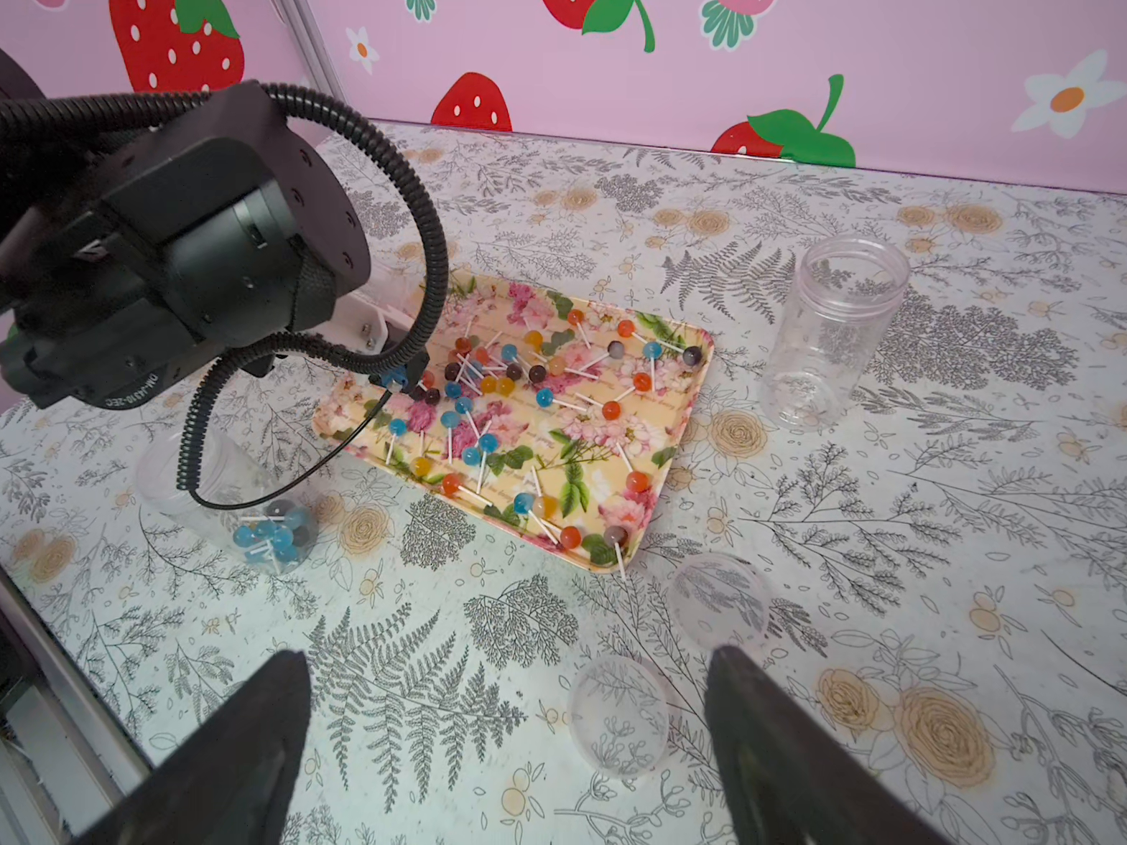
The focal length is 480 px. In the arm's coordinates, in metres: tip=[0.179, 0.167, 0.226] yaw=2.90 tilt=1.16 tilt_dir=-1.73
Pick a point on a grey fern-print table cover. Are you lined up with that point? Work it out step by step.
Grey fern-print table cover: at (942, 505)
Where the gripper would land if it went straight down: (583, 775)
Offset right in the picture ≈ 0.236 m
Offset up in the picture ≈ 0.126 m
Picture right, in the arm's axes = (cos(yaw), sin(yaw)) = (cos(2.90), sin(2.90)) = (-0.971, 0.239)
Picture up, in the arm's axes = (-sin(yaw), cos(yaw)) = (-0.239, -0.971)
Move = offset right * picture right + offset up * picture up = 0.236 * (-0.971, 0.239) + 0.126 * (-0.239, -0.971) = (-0.259, -0.066) m
Goal = tip + move = (0.179, 0.167) + (-0.259, -0.066) = (-0.080, 0.101) m
Distance to move = sqrt((-0.259)^2 + (-0.066)^2) = 0.267 m
Lined up (within 0.02 m)? 0.267 >= 0.02, so no
